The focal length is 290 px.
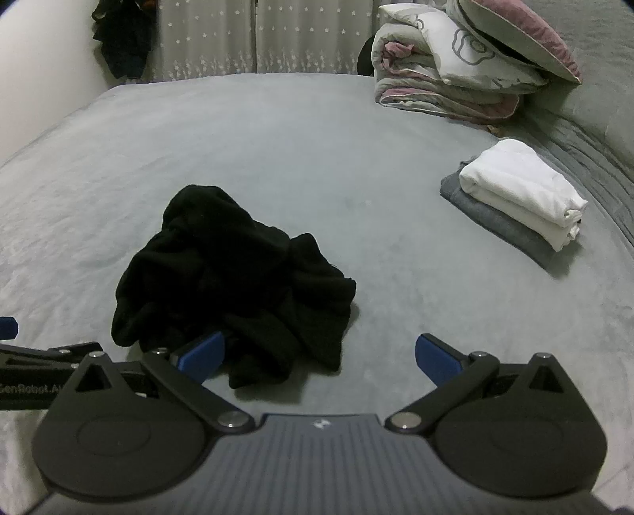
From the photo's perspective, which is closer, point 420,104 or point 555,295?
point 555,295

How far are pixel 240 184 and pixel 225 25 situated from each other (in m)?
2.319

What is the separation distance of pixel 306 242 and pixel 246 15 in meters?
2.465

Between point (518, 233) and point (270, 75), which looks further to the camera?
point (270, 75)

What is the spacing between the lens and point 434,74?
0.693m

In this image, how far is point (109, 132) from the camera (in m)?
0.612

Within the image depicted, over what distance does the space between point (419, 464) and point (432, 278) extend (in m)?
0.250

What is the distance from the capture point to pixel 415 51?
672mm

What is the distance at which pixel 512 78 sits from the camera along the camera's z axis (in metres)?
0.560

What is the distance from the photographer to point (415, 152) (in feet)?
1.653

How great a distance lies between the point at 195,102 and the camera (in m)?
0.762

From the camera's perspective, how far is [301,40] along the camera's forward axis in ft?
5.993

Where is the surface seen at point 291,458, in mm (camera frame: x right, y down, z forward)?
(-5, 37, 47)

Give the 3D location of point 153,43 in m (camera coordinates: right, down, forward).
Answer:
(-1.432, -1.897, 1.707)

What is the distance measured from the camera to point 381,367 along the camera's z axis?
207 millimetres

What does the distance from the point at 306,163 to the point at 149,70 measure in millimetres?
2595

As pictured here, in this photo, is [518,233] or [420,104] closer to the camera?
[518,233]

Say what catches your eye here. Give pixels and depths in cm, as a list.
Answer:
- folded white garment [523,189]: 28.4 cm
